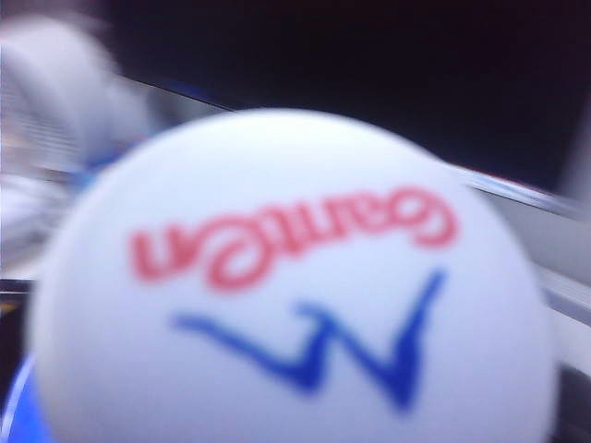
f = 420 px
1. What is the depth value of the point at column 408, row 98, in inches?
Its depth is about 12.9in.
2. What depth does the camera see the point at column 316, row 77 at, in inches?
The depth is 14.5in.
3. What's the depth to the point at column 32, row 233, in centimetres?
Looks like 61.0cm.
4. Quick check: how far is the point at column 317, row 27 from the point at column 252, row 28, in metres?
Around 0.074m.
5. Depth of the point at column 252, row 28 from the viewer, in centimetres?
The point at column 252, row 28 sits about 38.3cm away.
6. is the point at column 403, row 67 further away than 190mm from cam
yes
